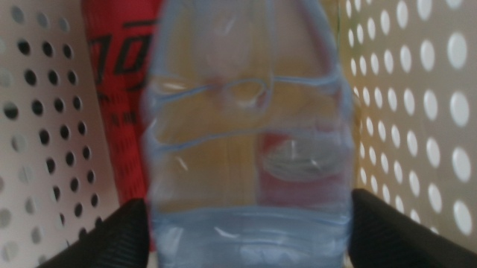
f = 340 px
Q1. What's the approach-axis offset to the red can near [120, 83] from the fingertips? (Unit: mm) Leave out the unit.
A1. 102

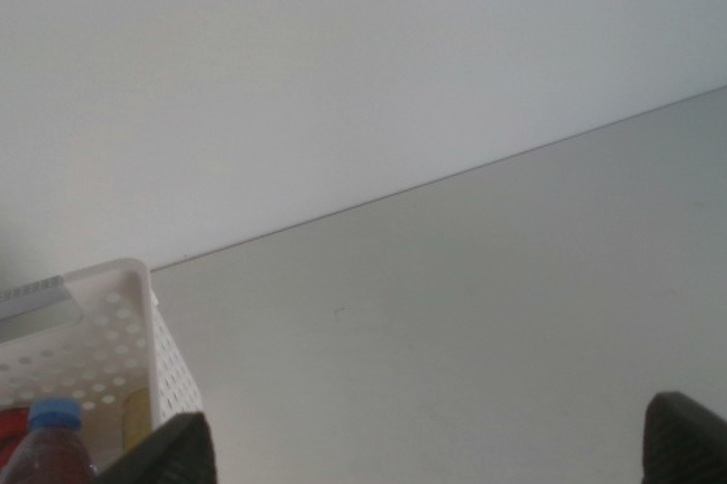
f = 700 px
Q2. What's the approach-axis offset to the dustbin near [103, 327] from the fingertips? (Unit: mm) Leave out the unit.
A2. 351

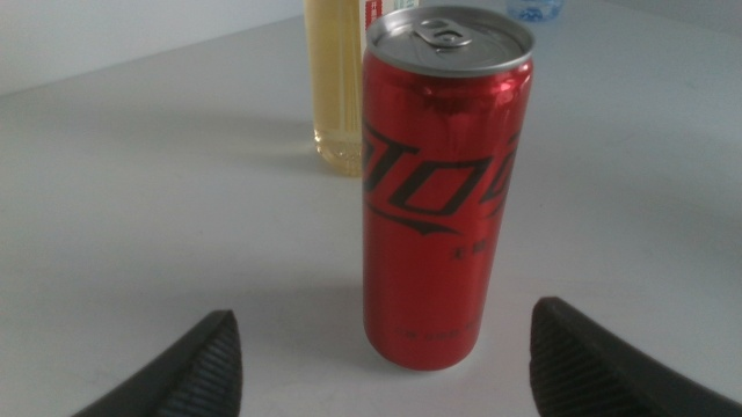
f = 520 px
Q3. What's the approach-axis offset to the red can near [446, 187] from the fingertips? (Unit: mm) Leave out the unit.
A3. 60

